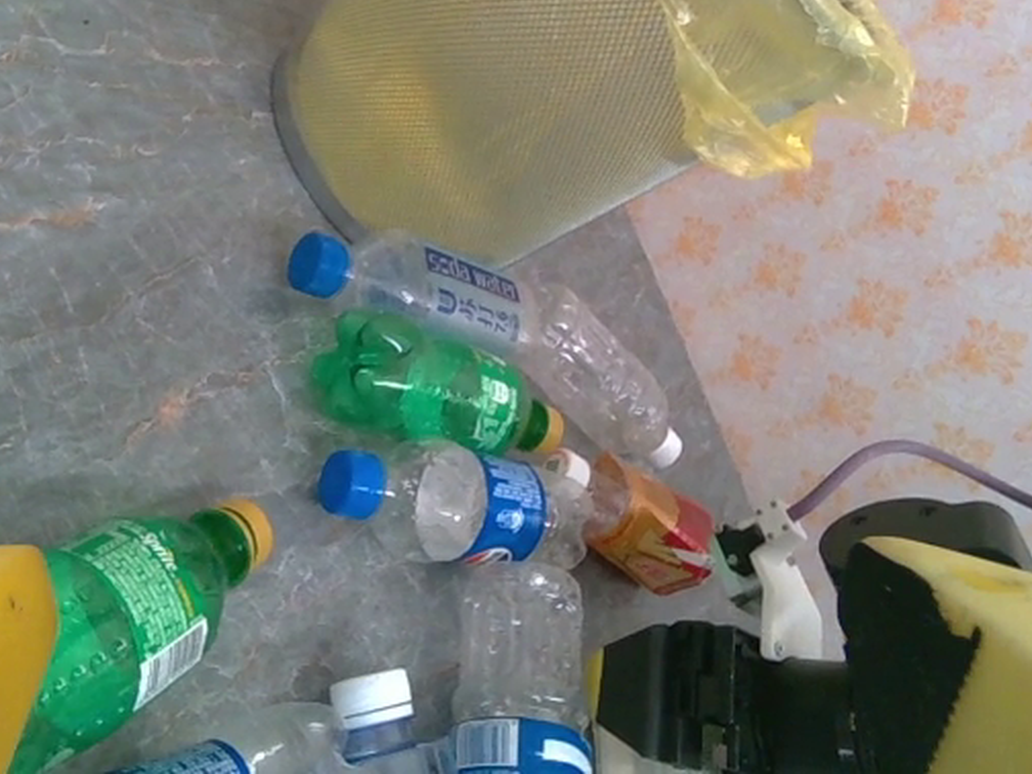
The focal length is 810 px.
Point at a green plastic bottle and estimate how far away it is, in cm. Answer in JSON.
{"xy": [142, 584], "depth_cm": 25.1}
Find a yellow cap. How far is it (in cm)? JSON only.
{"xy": [246, 512], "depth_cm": 32.7}
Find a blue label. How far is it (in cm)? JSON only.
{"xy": [510, 533], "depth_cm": 39.9}
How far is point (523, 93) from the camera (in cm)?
40.4
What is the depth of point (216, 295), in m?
0.405
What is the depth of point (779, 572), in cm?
40.4
